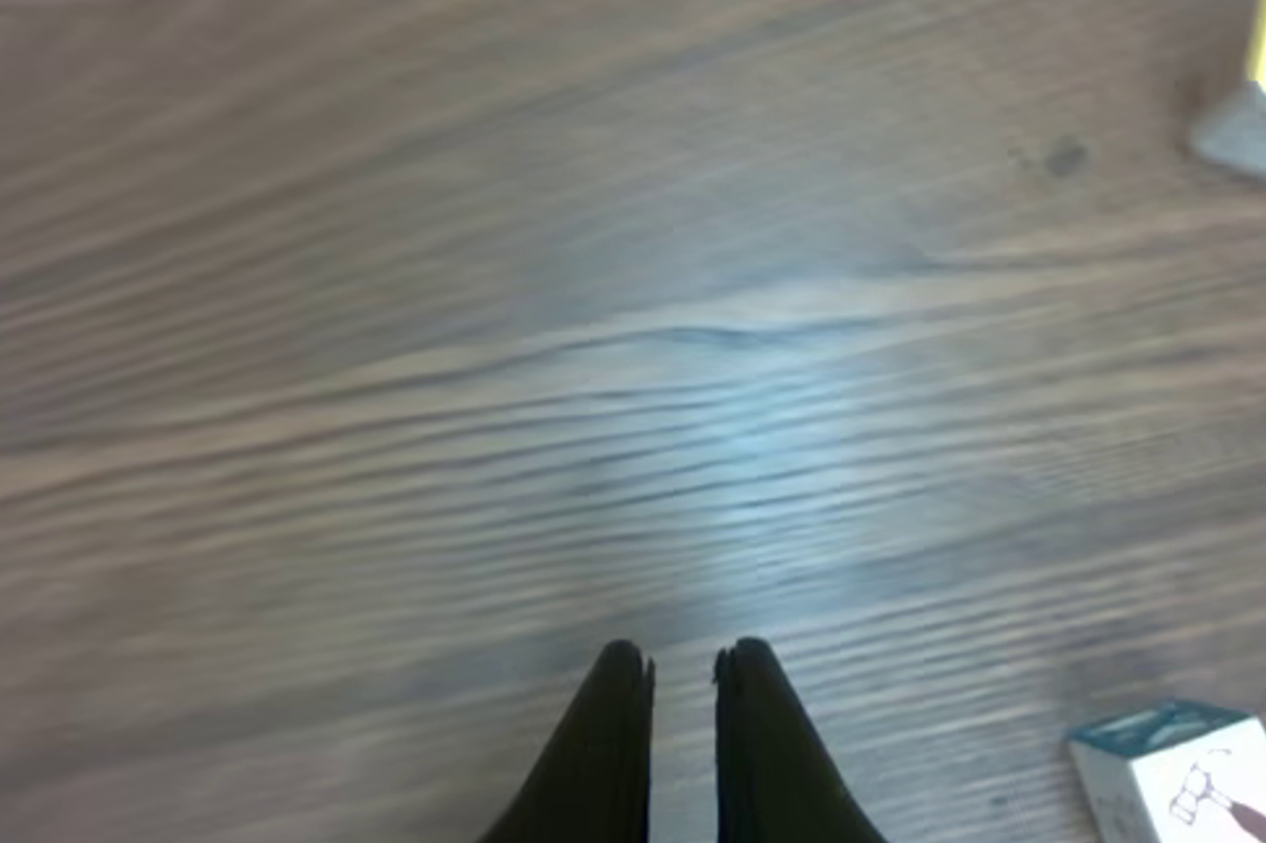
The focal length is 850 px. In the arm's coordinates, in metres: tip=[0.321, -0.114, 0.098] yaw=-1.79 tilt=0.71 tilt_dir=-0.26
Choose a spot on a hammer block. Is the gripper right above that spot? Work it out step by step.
Hammer block: pixel (1181, 771)
Spot straight below the gripper: (655, 643)
Error right in the image ~ 0.104 m
Error up in the image ~ -0.022 m
Image right, in the arm's axes = (cos(yaw), sin(yaw)) = (cos(-1.79), sin(-1.79)) = (-0.217, -0.976)
Image up, in the arm's axes = (-sin(yaw), cos(yaw)) = (0.976, -0.217)
Move = error right * image right + error up * image up = 0.104 * (-0.217, -0.976) + (-0.022) * (0.976, -0.217) = (-0.044, -0.097) m
Goal = tip + move = (0.321, -0.114) + (-0.044, -0.097) = (0.277, -0.211) m
Length of the move = sqrt((-0.044)**2 + (-0.097)**2) = 0.107 m
Lined up (within 0.02 m)? 0.107 >= 0.02, so no
